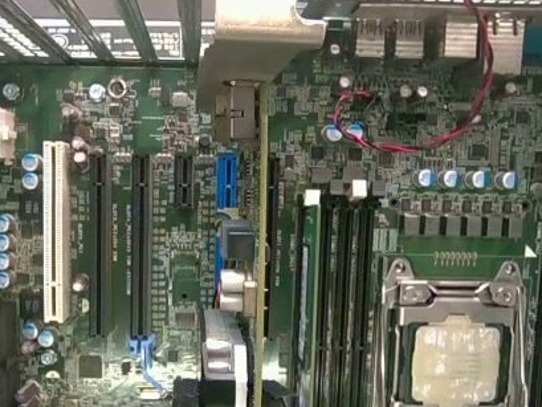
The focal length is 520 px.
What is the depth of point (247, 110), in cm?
13.6
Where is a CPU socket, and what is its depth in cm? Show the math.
Position in the image: (449, 344)
Opposite edges: (374, 356), (522, 359)
Size in pixels = sqrt((522 - 374)^2 + (359 - 356)^2) = 148 px
True size: about 7.7 cm
Depth = focal length * true size / size in pixels = 520 * 7.7 / 148 = 27.1 cm
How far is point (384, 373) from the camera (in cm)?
26.1
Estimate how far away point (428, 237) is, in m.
0.258
